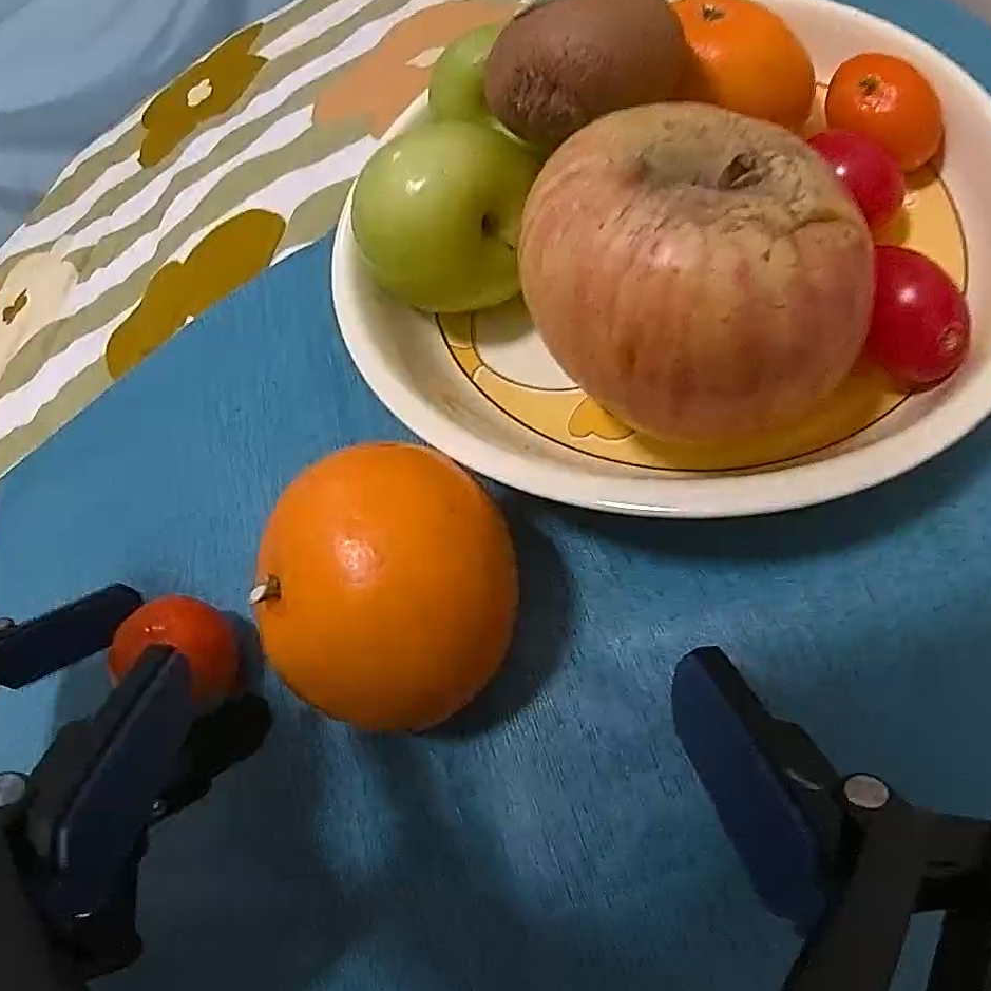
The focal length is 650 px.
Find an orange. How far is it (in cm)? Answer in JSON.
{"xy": [384, 599], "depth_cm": 11.3}
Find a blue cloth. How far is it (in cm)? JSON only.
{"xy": [20, 23], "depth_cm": 90.0}
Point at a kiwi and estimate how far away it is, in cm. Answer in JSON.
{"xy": [607, 48], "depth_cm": 11.1}
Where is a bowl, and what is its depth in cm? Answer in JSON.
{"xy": [472, 381], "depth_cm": 17.1}
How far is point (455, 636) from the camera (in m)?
0.114
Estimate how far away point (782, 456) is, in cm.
12.7
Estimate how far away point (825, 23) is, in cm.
14.2
